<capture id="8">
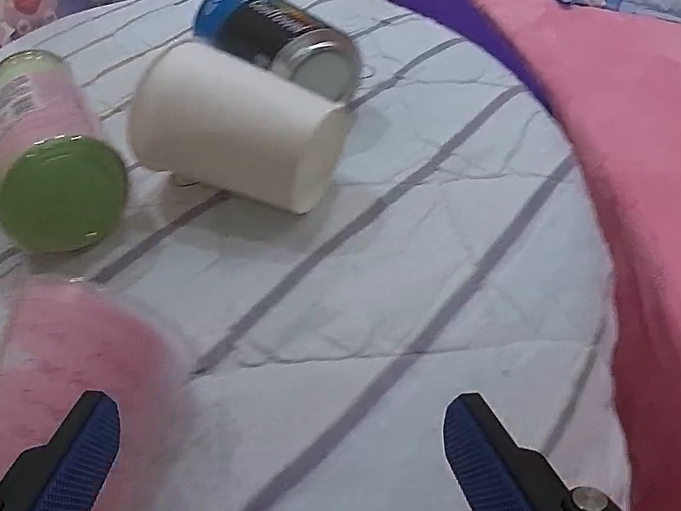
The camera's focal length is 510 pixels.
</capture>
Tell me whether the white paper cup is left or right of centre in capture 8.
left
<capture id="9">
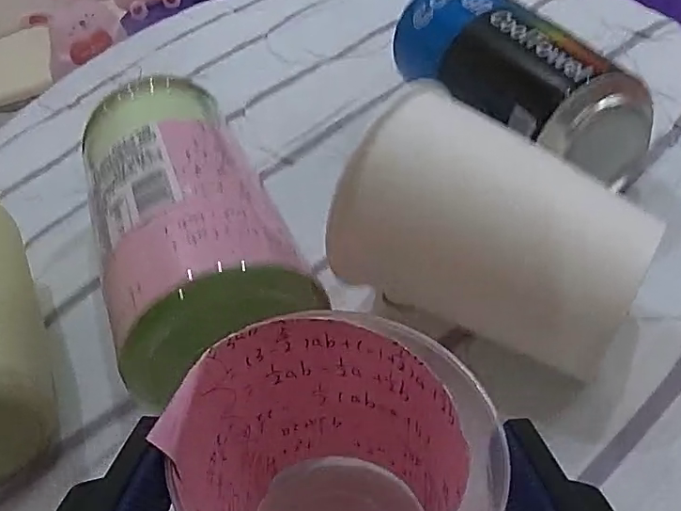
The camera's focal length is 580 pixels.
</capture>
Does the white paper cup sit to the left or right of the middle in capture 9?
right
